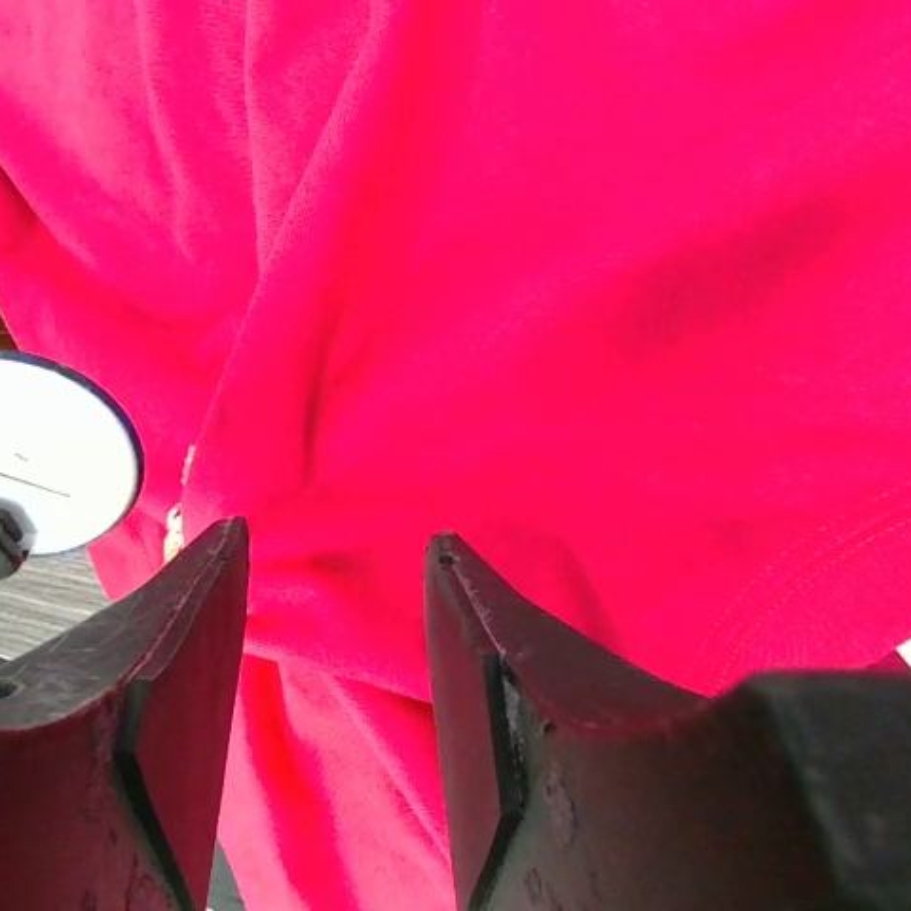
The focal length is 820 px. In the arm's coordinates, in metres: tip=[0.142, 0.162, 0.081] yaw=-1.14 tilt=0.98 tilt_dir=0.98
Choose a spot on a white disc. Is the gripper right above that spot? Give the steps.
White disc: pixel (10, 450)
Spot straight below the gripper: (499, 508)
Gap right in the image ~ -0.036 m
Gap up in the image ~ 0.019 m
Image right, in the arm's axes = (cos(yaw), sin(yaw)) = (cos(-1.14), sin(-1.14)) = (0.418, -0.909)
Image up, in the arm's axes = (-sin(yaw), cos(yaw)) = (0.909, 0.418)
Move = gap right * image right + gap up * image up = -0.036 * (0.418, -0.909) + 0.019 * (0.909, 0.418) = (0.002, 0.041) m
Target = tip + move = (0.142, 0.162) + (0.002, 0.041) = (0.144, 0.203) m
Distance to move = sqrt(0.002**2 + 0.041**2) = 0.041 m
Lined up (within 0.02 m)? 0.041 >= 0.02, so no
